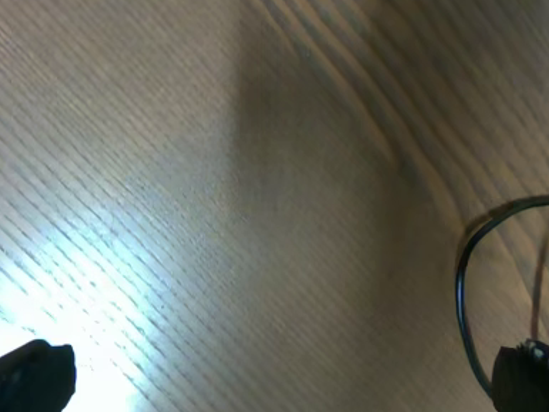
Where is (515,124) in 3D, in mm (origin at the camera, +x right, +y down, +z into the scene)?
(131, -44, 247)

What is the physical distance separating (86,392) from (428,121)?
0.740 ft

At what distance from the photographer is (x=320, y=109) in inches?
9.21

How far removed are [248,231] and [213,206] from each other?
2.2 centimetres

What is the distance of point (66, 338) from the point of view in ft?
0.766

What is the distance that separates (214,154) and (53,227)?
0.280ft

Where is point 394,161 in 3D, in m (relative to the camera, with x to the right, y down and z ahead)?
(0.063, -0.023, 0.242)

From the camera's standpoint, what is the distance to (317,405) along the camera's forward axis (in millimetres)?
253

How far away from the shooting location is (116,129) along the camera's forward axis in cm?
22.4

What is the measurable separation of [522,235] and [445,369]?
87 mm

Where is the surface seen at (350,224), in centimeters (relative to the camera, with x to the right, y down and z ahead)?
(4.0, 1.0, 24.3)

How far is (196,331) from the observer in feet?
0.789

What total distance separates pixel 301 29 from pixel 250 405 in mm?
198

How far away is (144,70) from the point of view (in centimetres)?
22.2

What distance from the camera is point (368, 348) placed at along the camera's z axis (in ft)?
0.829

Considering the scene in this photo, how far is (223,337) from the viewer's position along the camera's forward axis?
0.243 metres

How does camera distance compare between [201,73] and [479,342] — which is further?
[479,342]

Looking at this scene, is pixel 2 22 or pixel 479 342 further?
pixel 479 342

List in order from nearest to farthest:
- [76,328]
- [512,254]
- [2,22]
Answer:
[2,22]
[76,328]
[512,254]

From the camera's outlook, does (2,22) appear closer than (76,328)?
Yes

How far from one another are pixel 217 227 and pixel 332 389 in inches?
4.34

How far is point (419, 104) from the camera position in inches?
9.44

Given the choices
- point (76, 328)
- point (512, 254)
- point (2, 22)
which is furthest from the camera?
point (512, 254)
